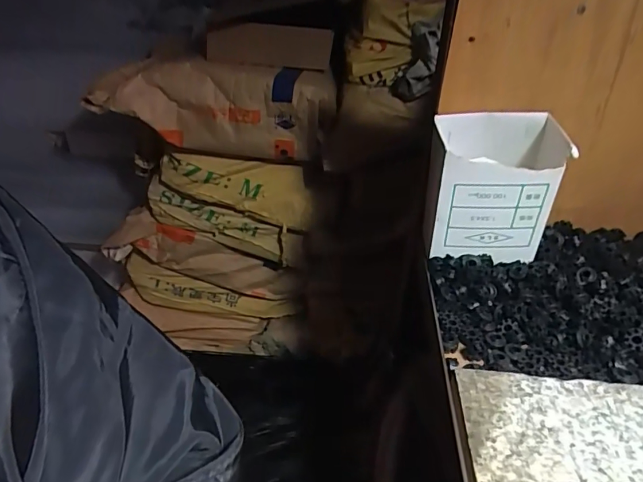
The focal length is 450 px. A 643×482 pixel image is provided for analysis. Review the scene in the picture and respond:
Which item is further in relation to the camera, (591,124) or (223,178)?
(223,178)

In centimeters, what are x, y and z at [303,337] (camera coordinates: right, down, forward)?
(-5.4, 27.6, 129.5)

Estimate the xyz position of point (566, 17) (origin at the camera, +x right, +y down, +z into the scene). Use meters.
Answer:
(0.231, -0.212, 0.448)

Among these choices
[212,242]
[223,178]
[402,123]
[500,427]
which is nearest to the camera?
[500,427]

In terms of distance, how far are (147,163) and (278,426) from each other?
0.767 meters

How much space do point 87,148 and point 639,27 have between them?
156.3 centimetres

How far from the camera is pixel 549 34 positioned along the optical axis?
45.7 cm

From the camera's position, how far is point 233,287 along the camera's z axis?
127.6 cm

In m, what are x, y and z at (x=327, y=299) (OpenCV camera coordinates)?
(0.014, 0.159, 1.243)

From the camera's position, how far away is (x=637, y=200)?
1.862ft

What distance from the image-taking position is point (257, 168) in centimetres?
103.9

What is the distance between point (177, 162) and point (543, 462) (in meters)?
0.924

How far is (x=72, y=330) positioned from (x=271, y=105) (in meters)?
0.767

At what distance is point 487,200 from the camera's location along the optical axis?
480 mm

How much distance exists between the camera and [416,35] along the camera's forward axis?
0.878 m

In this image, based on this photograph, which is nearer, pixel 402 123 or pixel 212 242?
pixel 402 123

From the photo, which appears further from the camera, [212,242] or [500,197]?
[212,242]

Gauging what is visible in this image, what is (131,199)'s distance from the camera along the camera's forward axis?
5.098ft

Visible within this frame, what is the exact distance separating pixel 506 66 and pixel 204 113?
61.7 centimetres

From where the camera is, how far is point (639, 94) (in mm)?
486

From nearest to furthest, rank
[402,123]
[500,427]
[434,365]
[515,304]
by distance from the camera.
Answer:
[500,427] < [515,304] < [434,365] < [402,123]

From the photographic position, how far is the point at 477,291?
48.5cm

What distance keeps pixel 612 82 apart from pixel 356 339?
87.5 cm
